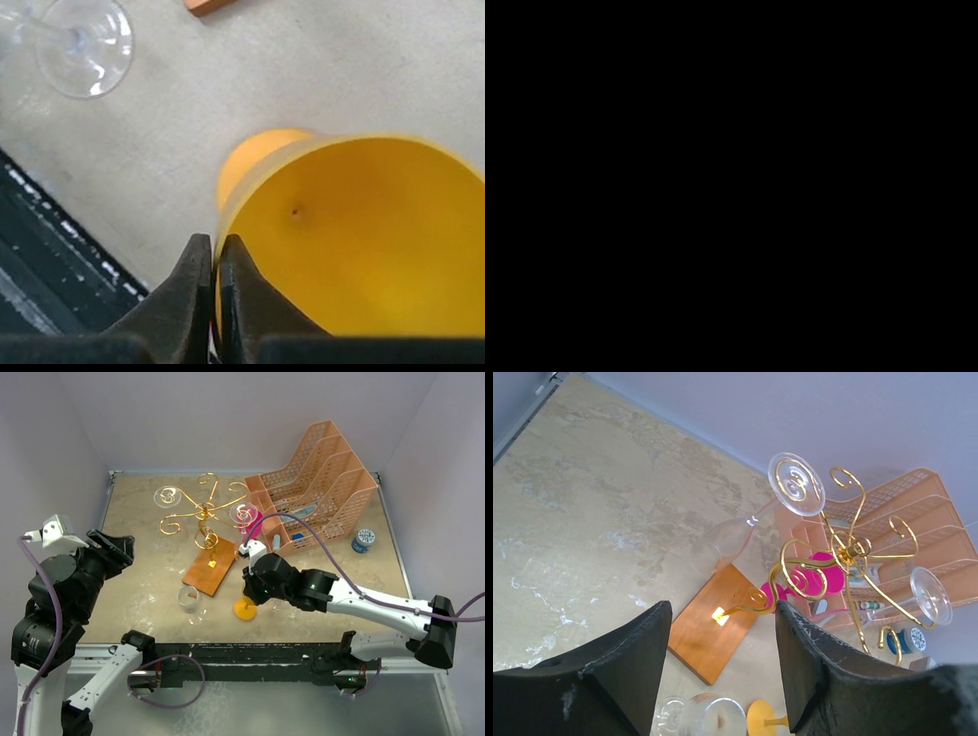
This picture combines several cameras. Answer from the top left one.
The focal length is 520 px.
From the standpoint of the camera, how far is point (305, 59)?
0.30 metres

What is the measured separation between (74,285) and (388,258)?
227 mm

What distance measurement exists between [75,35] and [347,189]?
224 mm

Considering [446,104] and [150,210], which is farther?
[150,210]

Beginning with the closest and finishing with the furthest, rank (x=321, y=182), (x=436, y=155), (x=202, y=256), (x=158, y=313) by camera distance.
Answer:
(x=158, y=313) < (x=202, y=256) < (x=436, y=155) < (x=321, y=182)

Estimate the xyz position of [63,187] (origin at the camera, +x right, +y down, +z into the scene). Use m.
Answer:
(-0.117, 0.003, 0.334)

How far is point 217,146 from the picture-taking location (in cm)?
31.3

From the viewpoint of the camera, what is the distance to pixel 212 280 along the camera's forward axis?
11.0cm

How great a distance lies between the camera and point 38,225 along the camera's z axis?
13.22 inches

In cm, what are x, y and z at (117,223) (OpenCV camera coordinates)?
(-8.0, 2.7, 32.8)

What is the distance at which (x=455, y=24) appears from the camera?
28.5 cm

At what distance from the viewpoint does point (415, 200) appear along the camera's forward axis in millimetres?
167

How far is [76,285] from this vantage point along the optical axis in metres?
0.33

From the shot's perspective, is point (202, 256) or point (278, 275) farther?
point (278, 275)

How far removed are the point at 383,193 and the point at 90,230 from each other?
0.22 meters

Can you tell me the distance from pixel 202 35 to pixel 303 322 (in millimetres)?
253

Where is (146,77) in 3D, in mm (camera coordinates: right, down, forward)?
(-60, -65, 318)

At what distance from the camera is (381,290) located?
0.579ft

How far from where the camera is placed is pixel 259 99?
1.005ft

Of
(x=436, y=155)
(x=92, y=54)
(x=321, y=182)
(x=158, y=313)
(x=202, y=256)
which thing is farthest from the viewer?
(x=92, y=54)

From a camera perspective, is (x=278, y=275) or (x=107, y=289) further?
(x=107, y=289)

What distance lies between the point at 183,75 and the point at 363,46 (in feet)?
0.35

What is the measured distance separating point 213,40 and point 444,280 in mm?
203
